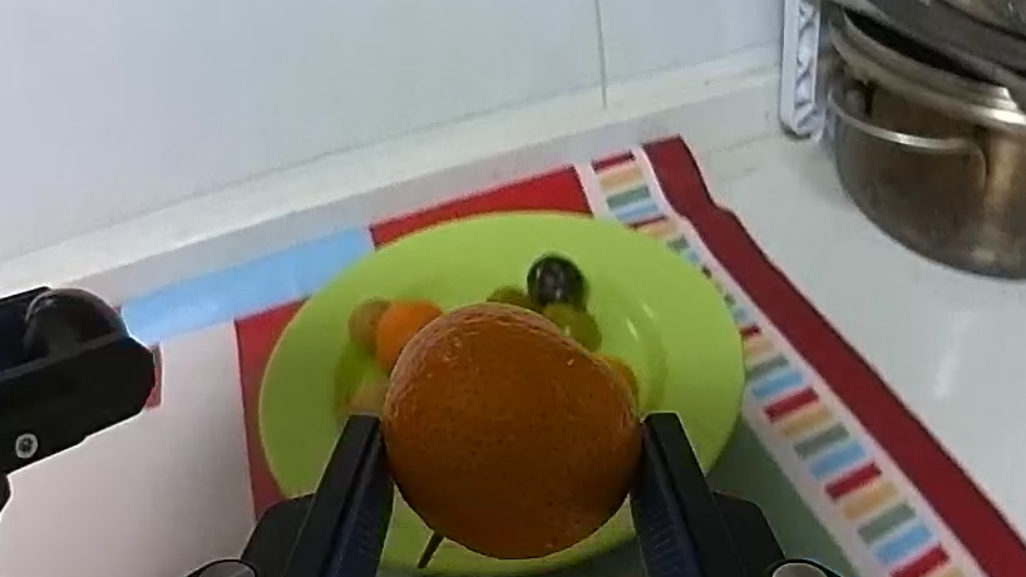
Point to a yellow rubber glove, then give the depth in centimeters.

I can't answer that: there isn't a yellow rubber glove in the photo.

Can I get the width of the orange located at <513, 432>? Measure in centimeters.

3.7 centimetres

